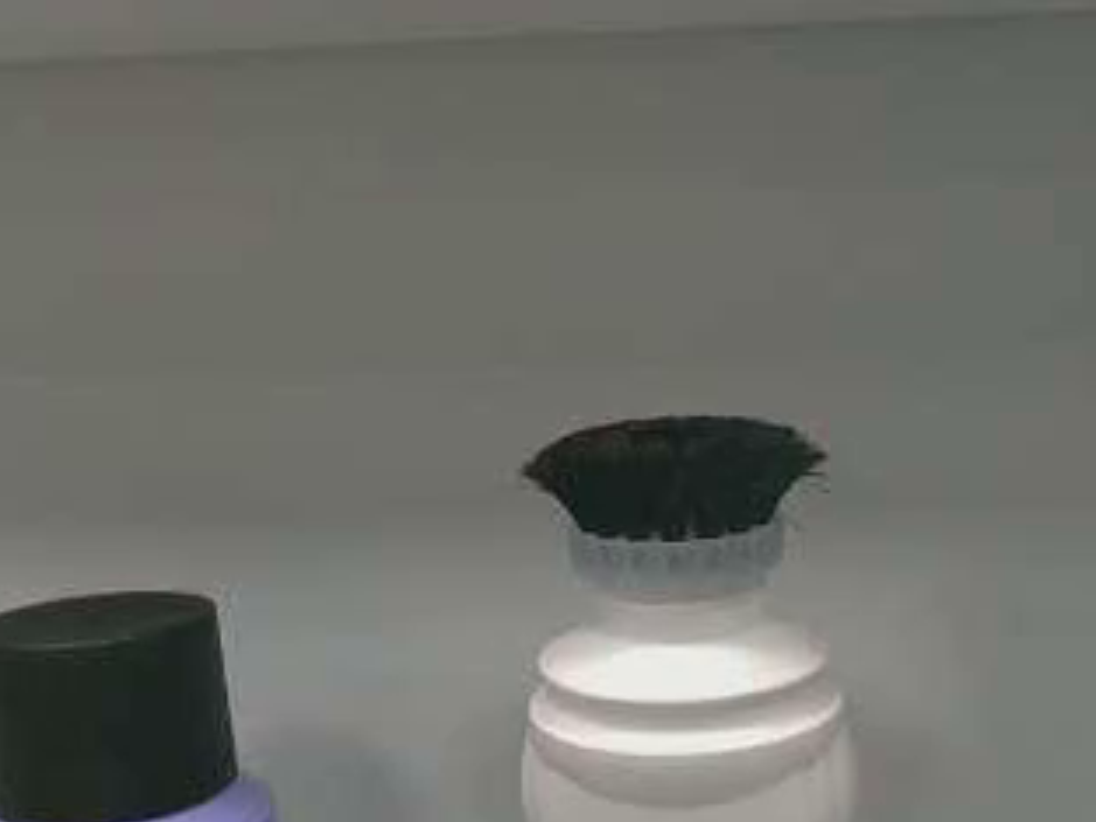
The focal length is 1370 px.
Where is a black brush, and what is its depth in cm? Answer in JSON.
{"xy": [649, 477], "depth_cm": 15.8}
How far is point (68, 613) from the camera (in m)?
0.20
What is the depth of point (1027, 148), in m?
0.22
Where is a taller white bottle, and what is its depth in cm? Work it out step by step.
Pixel: (688, 764)
Opposite edges: (526, 760), (842, 723)
Size in pixels = sqrt((842 - 526)^2 + (760 - 723)^2) = 318 px
Real size: about 4.0 cm
Distance from the camera = focal length * real size / size in pixels = 1370 * 4.0 / 318 = 17.2 cm
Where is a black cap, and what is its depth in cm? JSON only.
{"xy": [106, 718], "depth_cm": 18.9}
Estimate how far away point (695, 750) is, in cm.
16.1
